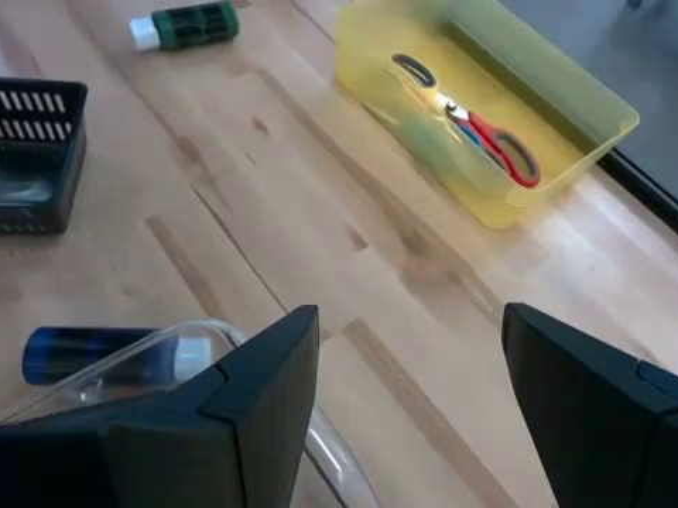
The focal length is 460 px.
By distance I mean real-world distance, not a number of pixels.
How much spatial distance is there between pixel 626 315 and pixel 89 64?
52.5 centimetres

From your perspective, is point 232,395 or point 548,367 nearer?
point 232,395

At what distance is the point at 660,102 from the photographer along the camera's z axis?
82.91 inches

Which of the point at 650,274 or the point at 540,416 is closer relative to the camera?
the point at 540,416

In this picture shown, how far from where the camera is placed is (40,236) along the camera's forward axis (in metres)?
0.339

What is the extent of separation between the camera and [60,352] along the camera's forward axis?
26.9cm

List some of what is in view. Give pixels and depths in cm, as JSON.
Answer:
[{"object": "purple tube", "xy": [99, 352], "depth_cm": 27.3}, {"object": "green tube", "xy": [189, 23], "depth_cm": 44.4}, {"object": "yellow bin", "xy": [495, 115], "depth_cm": 47.9}]

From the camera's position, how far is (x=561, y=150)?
0.465 meters

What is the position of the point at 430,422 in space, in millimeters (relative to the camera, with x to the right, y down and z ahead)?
(61, 113, 303)

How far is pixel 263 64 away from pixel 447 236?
0.845ft

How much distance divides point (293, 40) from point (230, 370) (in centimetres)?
49.3

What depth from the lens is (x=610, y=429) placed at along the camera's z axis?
0.068 m

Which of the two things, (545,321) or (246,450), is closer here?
(246,450)

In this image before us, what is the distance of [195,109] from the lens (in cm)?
42.4

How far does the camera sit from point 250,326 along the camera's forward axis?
1.063 feet

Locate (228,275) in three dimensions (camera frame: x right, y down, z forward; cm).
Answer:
(-8.0, 1.6, 34.2)

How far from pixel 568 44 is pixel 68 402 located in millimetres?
2649

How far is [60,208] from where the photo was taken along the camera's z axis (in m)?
0.326
